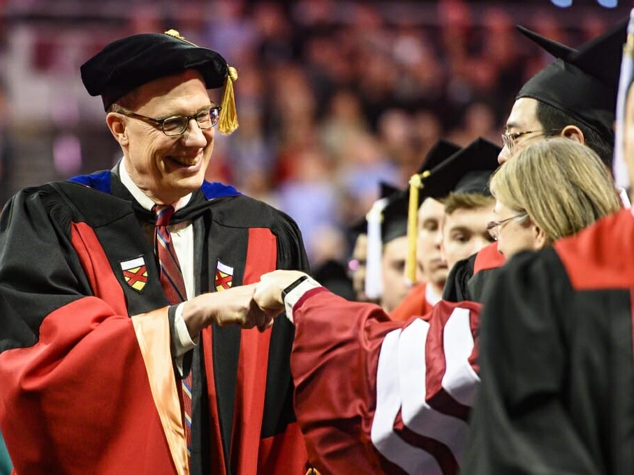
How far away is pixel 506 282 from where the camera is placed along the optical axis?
3.97 metres

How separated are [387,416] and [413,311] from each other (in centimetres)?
420

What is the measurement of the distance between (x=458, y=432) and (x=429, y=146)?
1613cm

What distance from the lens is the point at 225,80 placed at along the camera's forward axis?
7.06 meters

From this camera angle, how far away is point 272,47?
74.7 feet

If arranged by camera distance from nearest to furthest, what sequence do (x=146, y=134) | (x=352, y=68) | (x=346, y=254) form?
1. (x=146, y=134)
2. (x=346, y=254)
3. (x=352, y=68)

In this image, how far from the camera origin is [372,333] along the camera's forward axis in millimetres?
5677

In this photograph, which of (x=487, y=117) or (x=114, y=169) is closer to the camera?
(x=114, y=169)

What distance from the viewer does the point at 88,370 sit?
19.3 ft

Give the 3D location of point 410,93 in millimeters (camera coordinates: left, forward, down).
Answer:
(-1025, 22334, -1570)

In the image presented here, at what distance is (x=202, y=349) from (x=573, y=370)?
275cm

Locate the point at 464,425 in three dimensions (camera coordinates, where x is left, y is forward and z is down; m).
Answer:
(-0.39, 5.40, 0.50)

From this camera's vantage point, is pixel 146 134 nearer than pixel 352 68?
Yes

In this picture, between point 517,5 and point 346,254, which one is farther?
point 517,5

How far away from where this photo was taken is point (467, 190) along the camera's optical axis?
853 centimetres

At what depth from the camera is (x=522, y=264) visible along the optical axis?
401 cm

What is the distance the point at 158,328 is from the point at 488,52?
17.5 metres

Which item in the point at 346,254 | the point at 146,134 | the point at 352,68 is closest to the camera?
the point at 146,134

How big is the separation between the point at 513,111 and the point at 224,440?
168 cm

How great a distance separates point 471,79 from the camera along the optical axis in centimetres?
2284

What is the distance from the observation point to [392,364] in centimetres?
551

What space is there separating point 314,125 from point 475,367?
1672cm

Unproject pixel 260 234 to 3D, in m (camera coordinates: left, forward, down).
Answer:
(0.19, 6.91, -0.01)
